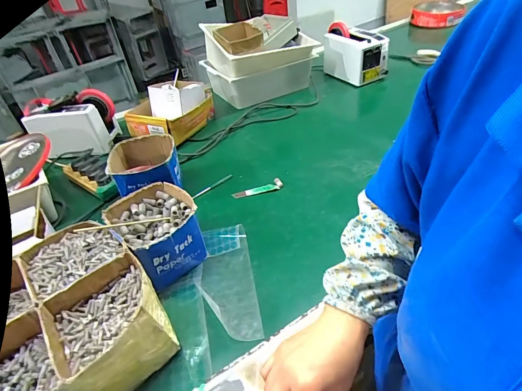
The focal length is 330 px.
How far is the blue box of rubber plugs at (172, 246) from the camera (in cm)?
62.0
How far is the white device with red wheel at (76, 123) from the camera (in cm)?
96.3
